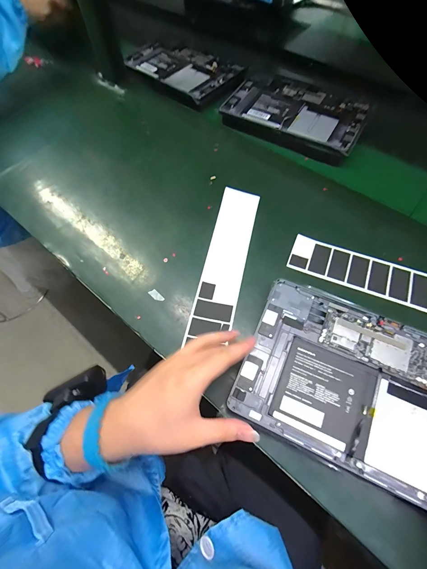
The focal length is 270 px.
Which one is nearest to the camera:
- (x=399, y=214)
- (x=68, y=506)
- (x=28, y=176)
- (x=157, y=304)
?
(x=68, y=506)

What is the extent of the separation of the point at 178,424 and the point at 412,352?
264 mm

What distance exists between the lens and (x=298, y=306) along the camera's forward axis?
32.6 centimetres

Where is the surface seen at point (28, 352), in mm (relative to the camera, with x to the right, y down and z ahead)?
(-783, 289, 1125)

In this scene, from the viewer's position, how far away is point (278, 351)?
1.005 feet

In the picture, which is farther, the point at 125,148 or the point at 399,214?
the point at 125,148

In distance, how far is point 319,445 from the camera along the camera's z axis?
26.4cm

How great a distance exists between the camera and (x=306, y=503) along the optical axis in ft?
1.482

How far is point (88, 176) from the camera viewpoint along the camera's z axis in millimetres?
471

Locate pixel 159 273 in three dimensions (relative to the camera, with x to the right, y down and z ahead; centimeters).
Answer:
(-7.9, -1.7, 38.7)

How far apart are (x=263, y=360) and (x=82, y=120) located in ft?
2.104

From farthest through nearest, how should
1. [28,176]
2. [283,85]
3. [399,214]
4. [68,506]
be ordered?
[283,85]
[28,176]
[399,214]
[68,506]

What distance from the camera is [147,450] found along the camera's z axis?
0.240m

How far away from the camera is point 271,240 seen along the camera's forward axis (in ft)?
1.308

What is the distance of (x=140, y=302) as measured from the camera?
1.204ft

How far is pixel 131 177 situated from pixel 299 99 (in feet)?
1.199

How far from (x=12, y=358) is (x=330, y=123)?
1.371 metres

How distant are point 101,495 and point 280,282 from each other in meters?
0.300

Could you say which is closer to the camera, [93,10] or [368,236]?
[368,236]

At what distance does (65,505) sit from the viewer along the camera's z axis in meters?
0.230

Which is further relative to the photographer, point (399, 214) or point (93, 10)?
point (93, 10)

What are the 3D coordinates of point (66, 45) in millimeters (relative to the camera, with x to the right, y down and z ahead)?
(-376, -612, 682)

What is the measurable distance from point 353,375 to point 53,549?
299 mm
